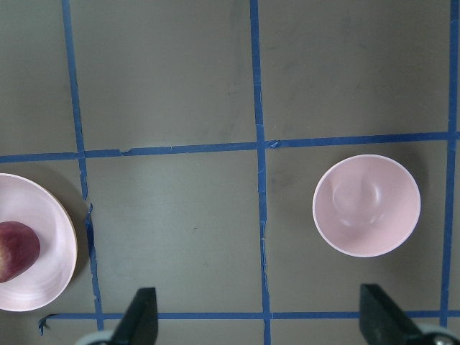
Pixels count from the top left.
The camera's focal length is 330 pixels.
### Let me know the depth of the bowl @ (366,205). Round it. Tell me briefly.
Close to 17 inches.

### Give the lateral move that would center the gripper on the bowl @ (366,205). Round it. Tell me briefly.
For the bowl @ (366,205): 6 inches right.

